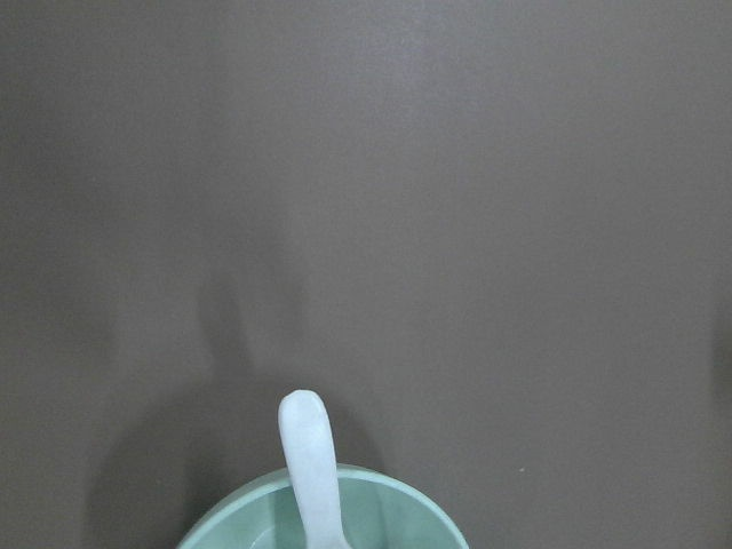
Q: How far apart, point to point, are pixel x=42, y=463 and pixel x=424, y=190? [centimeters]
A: 20.9 cm
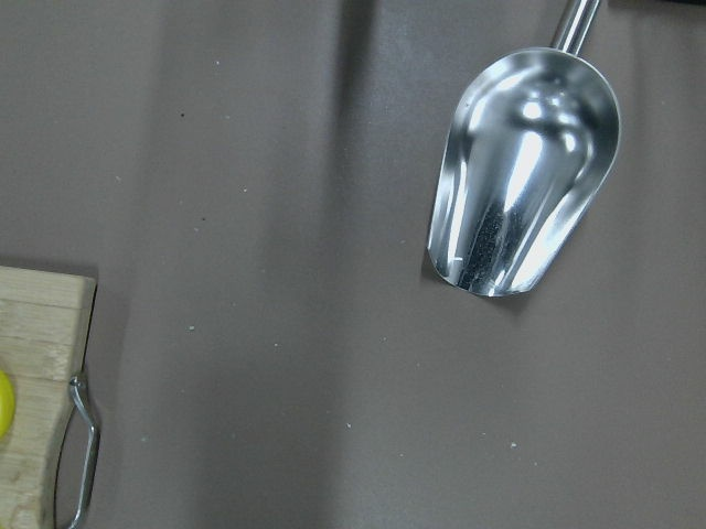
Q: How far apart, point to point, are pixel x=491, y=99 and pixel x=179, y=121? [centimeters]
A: 20.5 cm
